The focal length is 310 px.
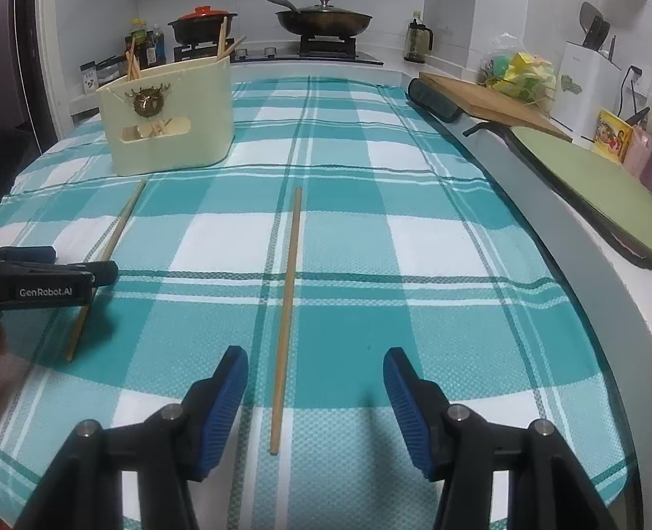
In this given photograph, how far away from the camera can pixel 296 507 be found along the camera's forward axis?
0.352 feet

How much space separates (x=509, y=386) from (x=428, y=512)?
0.300 ft

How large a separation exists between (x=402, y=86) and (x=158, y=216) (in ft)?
2.287

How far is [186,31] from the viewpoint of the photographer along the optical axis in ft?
2.368

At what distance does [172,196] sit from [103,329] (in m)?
0.168

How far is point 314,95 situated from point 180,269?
0.535m

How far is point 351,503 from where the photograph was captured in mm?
110

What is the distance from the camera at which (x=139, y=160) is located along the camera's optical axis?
0.312 meters

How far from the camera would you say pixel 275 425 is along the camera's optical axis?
0.455 ft

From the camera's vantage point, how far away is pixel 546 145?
0.951 ft

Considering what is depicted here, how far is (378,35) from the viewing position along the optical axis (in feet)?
3.374

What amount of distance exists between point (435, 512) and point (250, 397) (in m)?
0.114

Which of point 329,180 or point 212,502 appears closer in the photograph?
point 212,502

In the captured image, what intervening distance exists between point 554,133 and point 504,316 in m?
0.383

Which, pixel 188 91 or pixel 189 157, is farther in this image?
pixel 189 157

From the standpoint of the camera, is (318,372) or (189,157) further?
(189,157)

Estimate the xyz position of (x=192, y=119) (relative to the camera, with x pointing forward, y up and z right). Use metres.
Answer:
(0.292, 0.164, -0.148)

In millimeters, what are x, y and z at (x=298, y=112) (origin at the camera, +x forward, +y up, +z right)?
(490, 267, -46)

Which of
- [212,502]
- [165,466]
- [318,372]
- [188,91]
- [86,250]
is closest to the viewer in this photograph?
[165,466]

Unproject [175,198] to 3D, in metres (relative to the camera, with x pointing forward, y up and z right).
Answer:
(0.284, 0.069, -0.155)

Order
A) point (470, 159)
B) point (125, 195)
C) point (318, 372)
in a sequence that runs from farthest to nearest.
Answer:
point (470, 159) > point (125, 195) > point (318, 372)

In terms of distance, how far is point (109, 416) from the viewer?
0.413 feet

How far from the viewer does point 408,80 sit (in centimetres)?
63.7
